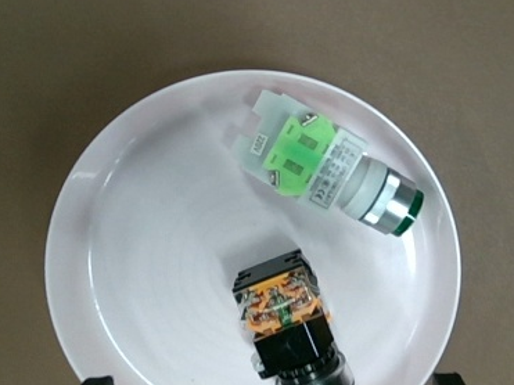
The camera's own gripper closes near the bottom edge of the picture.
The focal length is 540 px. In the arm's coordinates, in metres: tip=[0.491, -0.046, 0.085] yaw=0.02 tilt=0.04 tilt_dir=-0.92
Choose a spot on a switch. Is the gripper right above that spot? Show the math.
Switch: at (290, 326)
Spot straight below the gripper: (278, 306)
Offset right in the image ≈ 0.005 m
Offset up in the image ≈ -0.009 m
Image right, in the arm's axes = (cos(yaw), sin(yaw)) = (cos(0.02), sin(0.02)) = (1.000, 0.020)
Image up, in the arm's axes = (-sin(yaw), cos(yaw)) = (-0.020, 1.000)
Move = offset right * image right + offset up * image up = 0.005 * (1.000, 0.020) + (-0.009) * (-0.020, 1.000) = (0.005, -0.009) m
Target = tip + move = (0.491, -0.046) + (0.005, -0.009) = (0.496, -0.055) m
Distance to move = sqrt(0.005^2 + (-0.009)^2) = 0.010 m
Lined up (within 0.02 m)? 0.010 < 0.02, so yes
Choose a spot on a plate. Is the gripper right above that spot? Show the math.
Plate: at (112, 270)
Spot straight below the gripper: (278, 306)
Offset right in the image ≈ -0.077 m
Offset up in the image ≈ 0.009 m
Image right, in the arm's axes = (cos(yaw), sin(yaw)) = (cos(0.02), sin(0.02)) = (1.000, 0.020)
Image up, in the arm's axes = (-sin(yaw), cos(yaw)) = (-0.020, 1.000)
Move = offset right * image right + offset up * image up = -0.077 * (1.000, 0.020) + 0.009 * (-0.020, 1.000) = (-0.077, 0.007) m
Target = tip + move = (0.491, -0.046) + (-0.077, 0.007) = (0.414, -0.039) m
Distance to move = sqrt((-0.077)^2 + 0.007^2) = 0.077 m
Lined up (within 0.02 m)? 0.077 >= 0.02, so no
